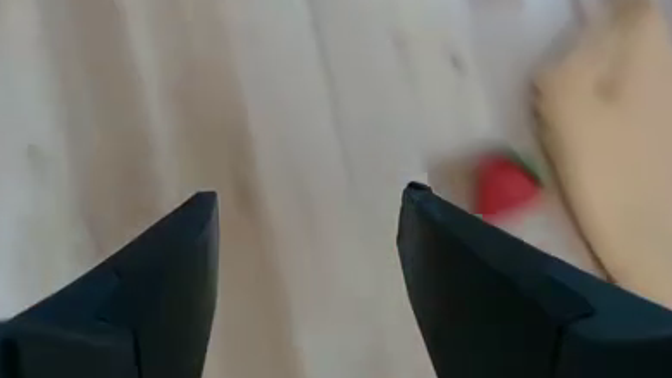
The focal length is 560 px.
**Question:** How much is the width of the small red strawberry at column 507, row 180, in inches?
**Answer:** 1.2 inches.

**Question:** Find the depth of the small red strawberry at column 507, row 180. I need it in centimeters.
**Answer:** 27.2 centimeters.

